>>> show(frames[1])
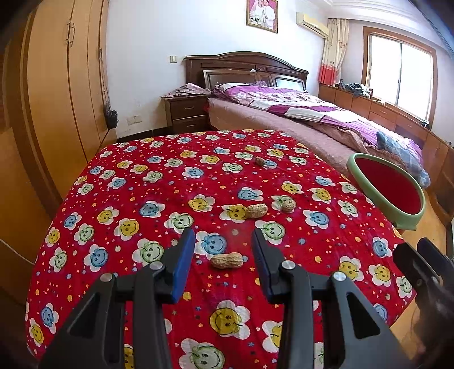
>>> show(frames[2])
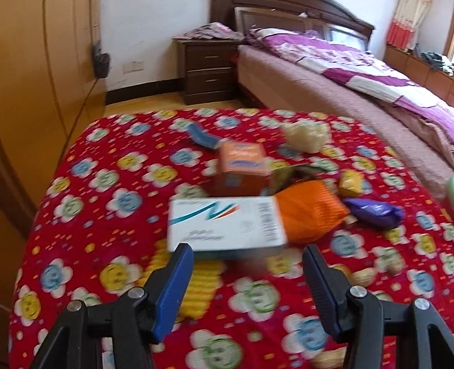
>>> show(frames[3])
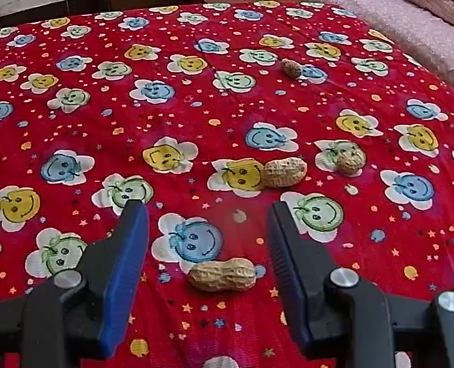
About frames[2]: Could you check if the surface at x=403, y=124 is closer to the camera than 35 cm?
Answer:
No
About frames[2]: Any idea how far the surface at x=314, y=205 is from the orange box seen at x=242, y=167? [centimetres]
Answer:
7.5 cm
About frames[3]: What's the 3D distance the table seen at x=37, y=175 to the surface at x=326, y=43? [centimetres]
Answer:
31.7 cm
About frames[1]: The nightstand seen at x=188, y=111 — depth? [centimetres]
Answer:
163.5 cm
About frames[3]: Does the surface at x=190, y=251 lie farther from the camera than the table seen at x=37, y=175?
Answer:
No
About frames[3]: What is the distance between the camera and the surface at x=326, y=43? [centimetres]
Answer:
36.9 cm
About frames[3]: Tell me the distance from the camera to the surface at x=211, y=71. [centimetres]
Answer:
32.5 cm
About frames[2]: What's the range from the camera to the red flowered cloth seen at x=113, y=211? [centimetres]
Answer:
22.1 cm
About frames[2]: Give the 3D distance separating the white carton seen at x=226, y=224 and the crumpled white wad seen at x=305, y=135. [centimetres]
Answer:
18.3 cm
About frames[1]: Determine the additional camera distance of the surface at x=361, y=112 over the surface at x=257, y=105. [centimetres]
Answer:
75.6 cm
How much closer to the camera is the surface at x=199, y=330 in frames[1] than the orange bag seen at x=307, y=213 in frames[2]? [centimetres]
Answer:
8.1 cm
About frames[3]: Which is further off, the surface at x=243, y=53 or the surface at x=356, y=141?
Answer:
The surface at x=243, y=53
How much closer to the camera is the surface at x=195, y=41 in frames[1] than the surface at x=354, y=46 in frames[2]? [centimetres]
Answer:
55.5 cm
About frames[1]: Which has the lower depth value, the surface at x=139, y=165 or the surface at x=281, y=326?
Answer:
The surface at x=281, y=326
